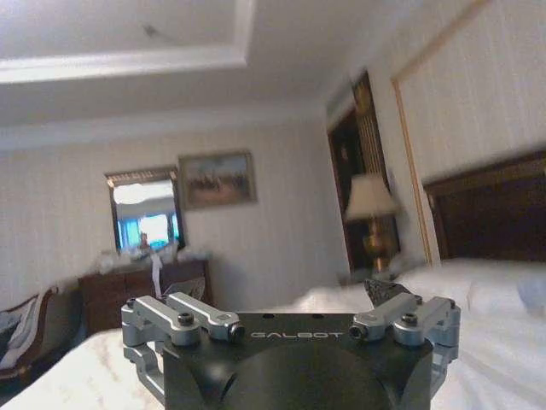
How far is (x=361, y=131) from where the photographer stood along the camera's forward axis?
3034mm

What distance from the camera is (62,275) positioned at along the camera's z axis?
134.51 inches

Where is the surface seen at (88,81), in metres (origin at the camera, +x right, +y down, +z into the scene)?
(-1.527, -1.057, 2.776)

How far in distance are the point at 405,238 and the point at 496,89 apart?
1276 millimetres

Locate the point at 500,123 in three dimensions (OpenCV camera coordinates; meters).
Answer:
(1.114, -0.407, 1.606)

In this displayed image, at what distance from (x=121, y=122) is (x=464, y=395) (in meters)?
3.850

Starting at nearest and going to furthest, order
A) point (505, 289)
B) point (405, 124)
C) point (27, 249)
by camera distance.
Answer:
point (505, 289)
point (405, 124)
point (27, 249)

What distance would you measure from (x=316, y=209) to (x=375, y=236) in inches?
53.24

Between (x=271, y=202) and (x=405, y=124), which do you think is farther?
(x=271, y=202)

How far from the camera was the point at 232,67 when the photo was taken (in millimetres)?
2923

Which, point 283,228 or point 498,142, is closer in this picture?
point 498,142

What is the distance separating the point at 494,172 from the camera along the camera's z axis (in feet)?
5.389

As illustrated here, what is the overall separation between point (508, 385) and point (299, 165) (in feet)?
11.094

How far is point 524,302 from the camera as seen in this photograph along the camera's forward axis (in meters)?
1.112

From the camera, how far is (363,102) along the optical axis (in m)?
2.922

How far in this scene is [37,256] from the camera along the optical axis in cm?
340.2

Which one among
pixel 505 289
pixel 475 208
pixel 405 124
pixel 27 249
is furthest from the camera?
pixel 27 249

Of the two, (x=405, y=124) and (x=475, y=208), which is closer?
(x=475, y=208)

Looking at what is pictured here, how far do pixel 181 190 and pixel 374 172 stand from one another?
2.028 metres

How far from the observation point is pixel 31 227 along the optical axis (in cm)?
341.9

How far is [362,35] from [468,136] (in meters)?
1.381

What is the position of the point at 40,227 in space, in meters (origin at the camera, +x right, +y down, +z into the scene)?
(-2.385, 0.209, 3.431)

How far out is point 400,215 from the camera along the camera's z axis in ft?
8.567
